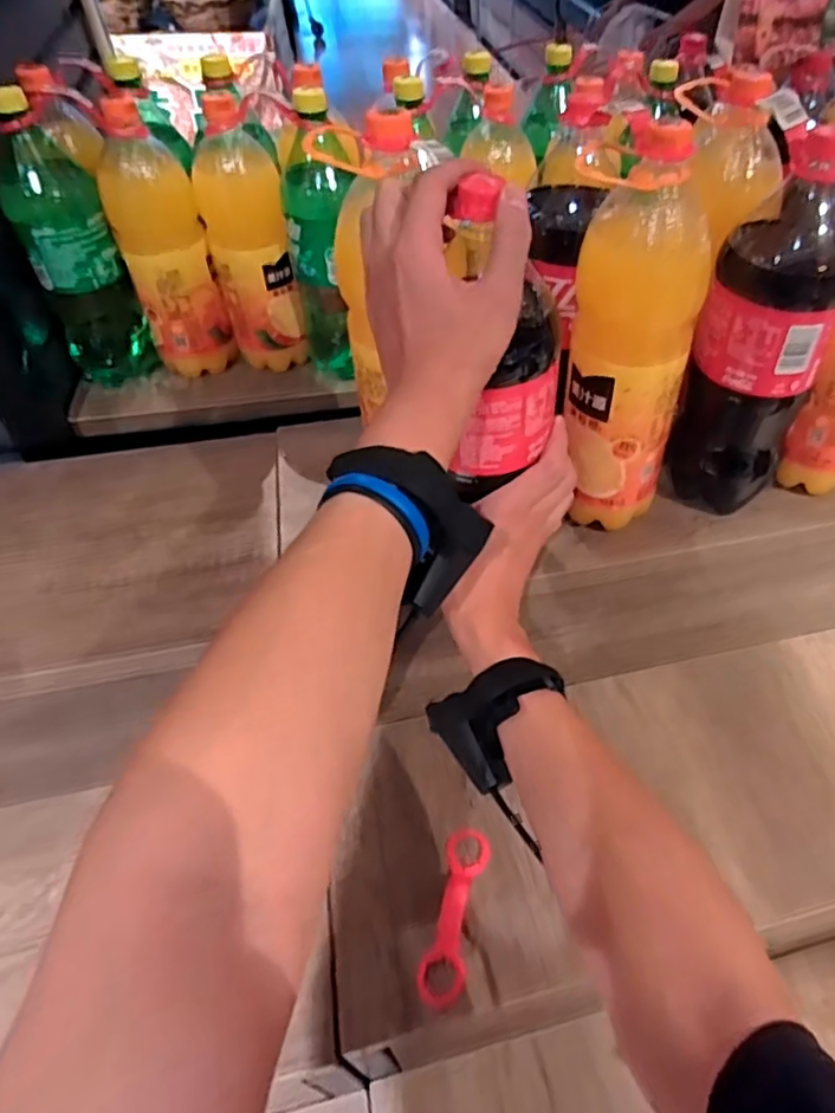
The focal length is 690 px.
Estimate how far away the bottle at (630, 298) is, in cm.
55.2
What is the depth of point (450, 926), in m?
0.586
